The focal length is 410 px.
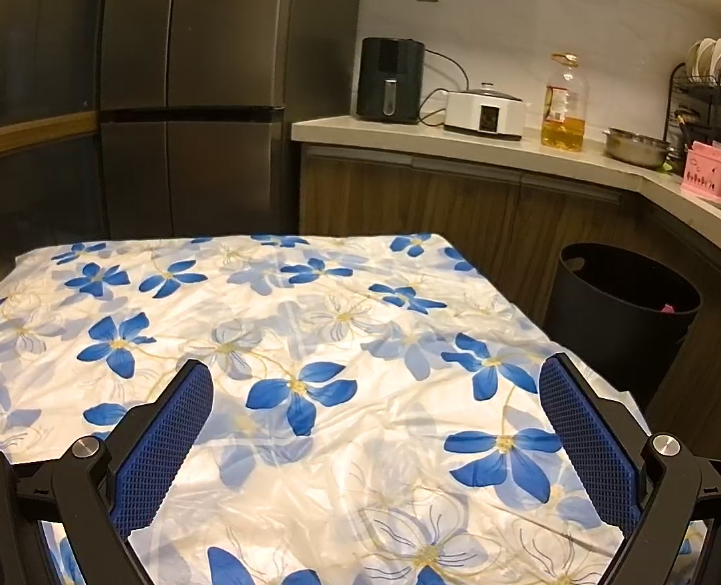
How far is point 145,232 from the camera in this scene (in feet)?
3.909

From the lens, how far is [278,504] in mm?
247

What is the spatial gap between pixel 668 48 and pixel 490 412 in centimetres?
166.4

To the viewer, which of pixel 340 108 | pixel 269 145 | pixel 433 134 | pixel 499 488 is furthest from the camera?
pixel 340 108

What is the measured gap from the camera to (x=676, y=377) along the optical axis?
1.990ft

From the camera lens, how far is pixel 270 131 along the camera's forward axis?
0.942m

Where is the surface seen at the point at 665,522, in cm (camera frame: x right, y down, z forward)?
(5.1, 4.2, 4.6)

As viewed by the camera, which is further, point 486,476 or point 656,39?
point 656,39

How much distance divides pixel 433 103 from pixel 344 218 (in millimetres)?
593

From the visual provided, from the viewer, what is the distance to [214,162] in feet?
3.330

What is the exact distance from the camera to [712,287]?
0.531 m

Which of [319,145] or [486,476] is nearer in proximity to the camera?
[486,476]

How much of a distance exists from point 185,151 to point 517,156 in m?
0.901

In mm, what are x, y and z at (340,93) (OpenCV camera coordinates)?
(-78, -713, 1335)

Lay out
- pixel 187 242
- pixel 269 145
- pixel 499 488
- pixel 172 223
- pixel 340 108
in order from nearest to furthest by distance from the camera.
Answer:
1. pixel 499 488
2. pixel 187 242
3. pixel 269 145
4. pixel 172 223
5. pixel 340 108

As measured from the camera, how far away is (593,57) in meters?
1.158

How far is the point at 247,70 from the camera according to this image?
0.879m

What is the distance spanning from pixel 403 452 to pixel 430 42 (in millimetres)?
1477

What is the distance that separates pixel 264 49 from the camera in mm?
846

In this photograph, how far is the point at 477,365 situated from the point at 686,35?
1694mm

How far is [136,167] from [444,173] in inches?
37.01

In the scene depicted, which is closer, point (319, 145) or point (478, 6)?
point (319, 145)

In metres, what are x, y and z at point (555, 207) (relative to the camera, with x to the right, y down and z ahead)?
(0.514, -0.215, 0.964)
